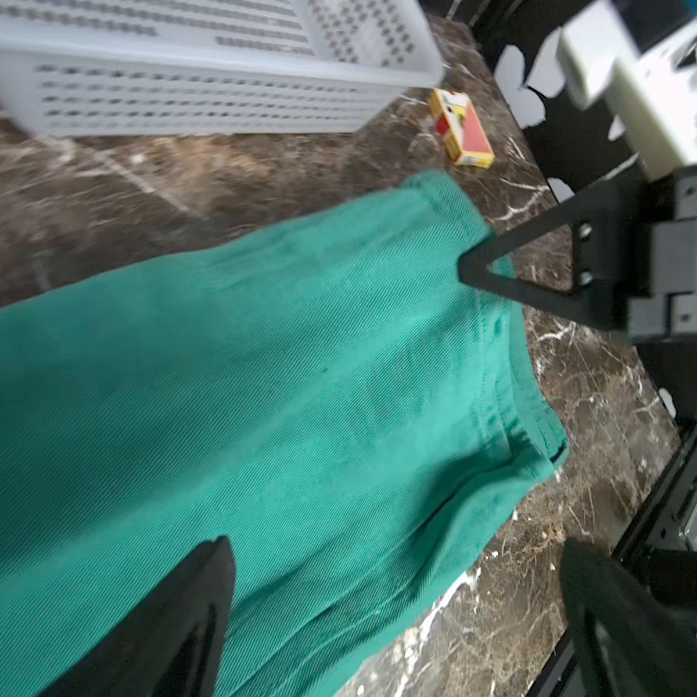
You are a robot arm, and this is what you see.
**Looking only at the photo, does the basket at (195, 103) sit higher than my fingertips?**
yes

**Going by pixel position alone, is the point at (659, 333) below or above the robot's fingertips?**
above

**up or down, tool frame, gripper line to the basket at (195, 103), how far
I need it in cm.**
up: 10.3 centimetres

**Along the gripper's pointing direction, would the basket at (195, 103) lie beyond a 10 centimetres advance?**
yes

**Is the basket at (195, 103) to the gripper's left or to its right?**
left

